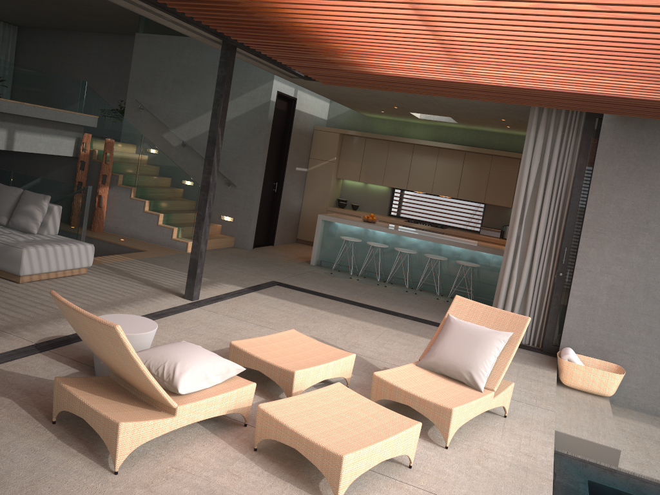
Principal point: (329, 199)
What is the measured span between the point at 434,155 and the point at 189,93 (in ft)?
16.3

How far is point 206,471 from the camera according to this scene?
3.17m

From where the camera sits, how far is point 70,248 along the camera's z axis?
6539mm

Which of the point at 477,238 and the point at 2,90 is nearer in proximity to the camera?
the point at 2,90

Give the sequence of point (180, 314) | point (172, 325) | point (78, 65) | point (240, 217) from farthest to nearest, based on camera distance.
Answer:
point (78, 65), point (240, 217), point (180, 314), point (172, 325)

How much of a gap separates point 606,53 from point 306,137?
28.3 feet

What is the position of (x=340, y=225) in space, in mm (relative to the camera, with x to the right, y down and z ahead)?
(186, 460, 9988)

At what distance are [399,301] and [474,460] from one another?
14.5ft

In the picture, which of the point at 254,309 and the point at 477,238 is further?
the point at 477,238

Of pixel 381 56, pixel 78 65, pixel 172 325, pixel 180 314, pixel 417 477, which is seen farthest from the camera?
pixel 78 65

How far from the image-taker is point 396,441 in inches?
133

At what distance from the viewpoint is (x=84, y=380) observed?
3.48 m

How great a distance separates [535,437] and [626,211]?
3.04m

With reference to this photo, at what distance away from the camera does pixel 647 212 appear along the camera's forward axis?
615cm

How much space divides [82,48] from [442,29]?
1434 centimetres

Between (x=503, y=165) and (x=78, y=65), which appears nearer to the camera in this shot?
(x=503, y=165)

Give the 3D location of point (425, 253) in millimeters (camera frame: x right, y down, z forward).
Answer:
(1582, 891, 9413)

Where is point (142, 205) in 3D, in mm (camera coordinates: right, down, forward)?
(-3174, 106, 9655)

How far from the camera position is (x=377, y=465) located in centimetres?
354

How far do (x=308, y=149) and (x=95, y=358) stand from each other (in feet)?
27.8

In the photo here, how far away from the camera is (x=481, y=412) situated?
13.9ft

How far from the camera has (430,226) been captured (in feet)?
37.1

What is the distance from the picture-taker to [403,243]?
376 inches
